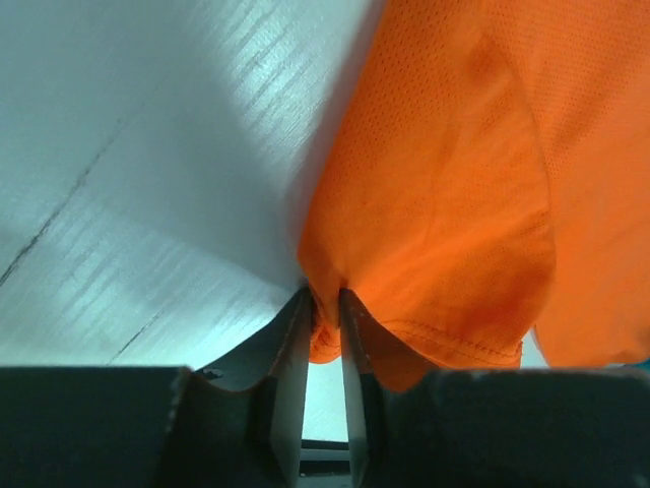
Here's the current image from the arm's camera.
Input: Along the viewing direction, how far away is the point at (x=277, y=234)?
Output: Approximately 4.9 inches.
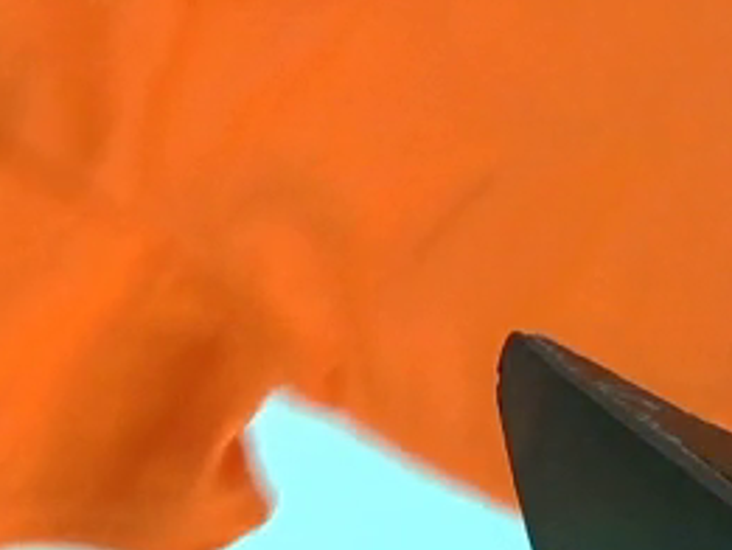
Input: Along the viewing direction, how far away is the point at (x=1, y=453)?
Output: Approximately 11.1 inches.
